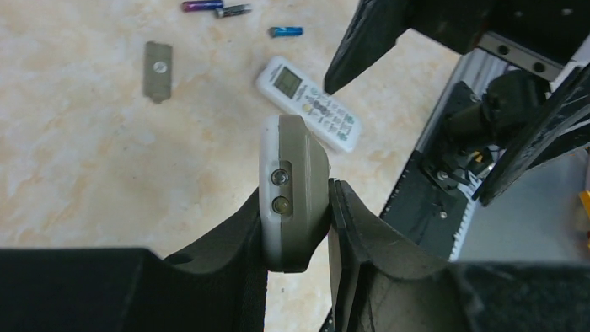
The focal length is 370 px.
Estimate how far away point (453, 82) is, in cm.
58.8
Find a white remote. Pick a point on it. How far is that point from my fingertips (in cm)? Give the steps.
Where the fingertips would meet: at (304, 189), depth ≈ 14.9 cm
White remote: at (309, 104), depth ≈ 39.8 cm
Forward = object depth − fingertip depth = 39.8 − 14.9 = 24.9 cm
Right of the fingertips ≈ 0.6 cm
Down from the fingertips ≈ -6.1 cm
Total distance = √(forward² + right² + down²) = √(24.9² + 0.6² + (-6.1)²) = 25.6 cm
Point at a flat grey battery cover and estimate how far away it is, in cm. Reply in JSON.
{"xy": [158, 68], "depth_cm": 34.1}
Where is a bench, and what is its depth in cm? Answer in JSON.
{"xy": [41, 151], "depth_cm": 27.7}
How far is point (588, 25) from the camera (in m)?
0.161
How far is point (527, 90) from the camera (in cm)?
42.1
